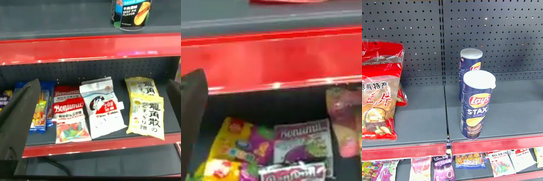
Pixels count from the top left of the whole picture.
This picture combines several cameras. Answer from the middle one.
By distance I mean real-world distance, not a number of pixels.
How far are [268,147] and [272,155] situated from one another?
2.1cm

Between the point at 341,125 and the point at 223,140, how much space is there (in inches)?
8.65

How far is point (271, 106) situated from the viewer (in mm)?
727

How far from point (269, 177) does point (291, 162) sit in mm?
46

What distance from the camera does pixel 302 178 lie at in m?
0.600

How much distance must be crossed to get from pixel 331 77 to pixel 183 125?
0.555 ft

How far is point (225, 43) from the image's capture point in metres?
0.260

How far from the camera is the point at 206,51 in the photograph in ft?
0.862

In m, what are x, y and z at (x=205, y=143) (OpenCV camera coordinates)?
(-0.118, 0.098, 0.700)

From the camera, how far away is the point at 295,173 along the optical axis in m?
0.608

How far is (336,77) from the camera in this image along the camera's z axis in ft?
0.856

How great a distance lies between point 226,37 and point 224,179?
0.417 m

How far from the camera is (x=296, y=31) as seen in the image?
25.6cm

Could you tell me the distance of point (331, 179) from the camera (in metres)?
0.624

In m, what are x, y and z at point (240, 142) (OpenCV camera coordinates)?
(-0.054, 0.096, 0.690)

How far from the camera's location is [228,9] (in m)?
0.278

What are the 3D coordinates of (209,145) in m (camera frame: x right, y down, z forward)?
(-0.109, 0.102, 0.696)
